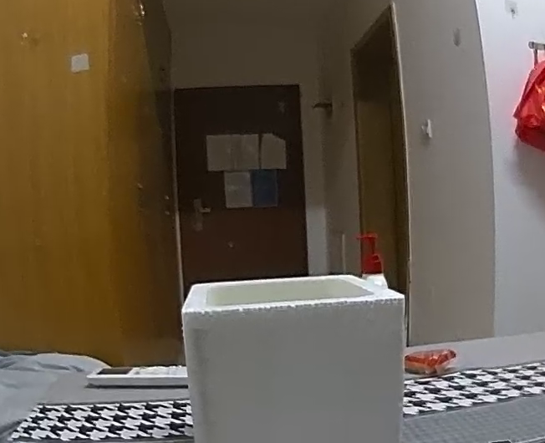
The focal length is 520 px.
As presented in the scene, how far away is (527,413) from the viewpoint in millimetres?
511

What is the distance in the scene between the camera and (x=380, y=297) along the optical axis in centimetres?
39.3

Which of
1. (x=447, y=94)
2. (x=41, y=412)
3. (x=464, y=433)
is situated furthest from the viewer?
(x=447, y=94)

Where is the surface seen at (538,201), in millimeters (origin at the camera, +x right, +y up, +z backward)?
(940, 98, -1655)

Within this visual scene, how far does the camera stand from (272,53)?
13.912 feet

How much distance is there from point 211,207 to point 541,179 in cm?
292.8

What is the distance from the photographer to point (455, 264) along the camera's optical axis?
1957 mm

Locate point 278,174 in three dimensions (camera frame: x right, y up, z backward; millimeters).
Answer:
(53, 392, -4257)

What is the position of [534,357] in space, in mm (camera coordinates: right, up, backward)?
(416, -201, -716)

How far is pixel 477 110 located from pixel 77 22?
56.03 inches

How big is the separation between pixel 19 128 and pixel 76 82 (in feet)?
0.809

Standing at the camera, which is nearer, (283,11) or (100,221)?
(100,221)

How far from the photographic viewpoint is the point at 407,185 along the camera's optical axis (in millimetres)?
2465

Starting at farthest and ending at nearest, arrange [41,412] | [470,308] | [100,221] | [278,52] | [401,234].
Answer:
[278,52]
[401,234]
[470,308]
[100,221]
[41,412]

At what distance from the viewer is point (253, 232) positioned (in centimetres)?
423.5

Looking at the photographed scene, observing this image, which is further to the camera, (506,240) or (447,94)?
(447,94)

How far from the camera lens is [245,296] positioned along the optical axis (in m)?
0.533

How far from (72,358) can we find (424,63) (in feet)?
6.087

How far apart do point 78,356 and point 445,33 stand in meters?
1.833

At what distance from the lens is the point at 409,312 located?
2447mm

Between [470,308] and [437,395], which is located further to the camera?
[470,308]

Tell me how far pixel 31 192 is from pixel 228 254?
2.692 meters

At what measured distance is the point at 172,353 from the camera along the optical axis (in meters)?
3.102
